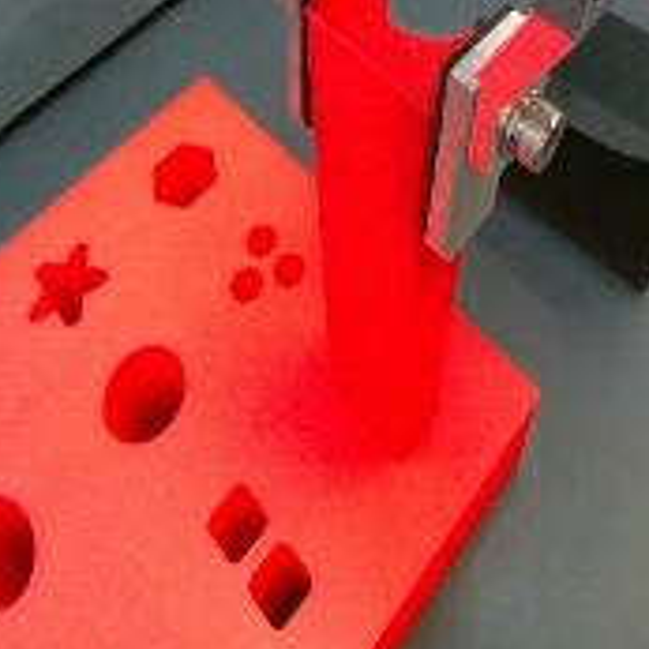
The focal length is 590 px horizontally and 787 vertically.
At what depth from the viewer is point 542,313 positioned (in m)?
0.30

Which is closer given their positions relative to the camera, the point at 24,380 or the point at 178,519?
the point at 178,519

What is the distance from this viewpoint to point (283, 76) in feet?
1.31

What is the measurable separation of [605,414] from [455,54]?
21.2 centimetres

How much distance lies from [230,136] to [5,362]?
0.436 feet

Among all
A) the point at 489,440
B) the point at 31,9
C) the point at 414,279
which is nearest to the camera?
the point at 414,279

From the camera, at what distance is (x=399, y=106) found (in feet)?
0.38

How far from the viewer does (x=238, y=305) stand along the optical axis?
0.26 meters

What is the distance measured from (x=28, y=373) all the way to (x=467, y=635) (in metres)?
0.20

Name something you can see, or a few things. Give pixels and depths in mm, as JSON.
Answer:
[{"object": "red board", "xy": [388, 557], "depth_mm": 211}, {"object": "bar", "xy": [388, 275], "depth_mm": 152}]

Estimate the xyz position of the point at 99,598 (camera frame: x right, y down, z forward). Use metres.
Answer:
(-0.080, 0.073, 0.217)

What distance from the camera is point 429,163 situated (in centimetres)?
11.8

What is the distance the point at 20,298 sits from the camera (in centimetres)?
27.9

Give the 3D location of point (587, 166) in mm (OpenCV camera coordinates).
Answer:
(130, -58, 281)

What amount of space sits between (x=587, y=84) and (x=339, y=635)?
29.0cm

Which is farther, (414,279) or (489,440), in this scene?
(489,440)

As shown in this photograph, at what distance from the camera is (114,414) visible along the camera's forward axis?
25.7 cm

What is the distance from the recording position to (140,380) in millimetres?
269
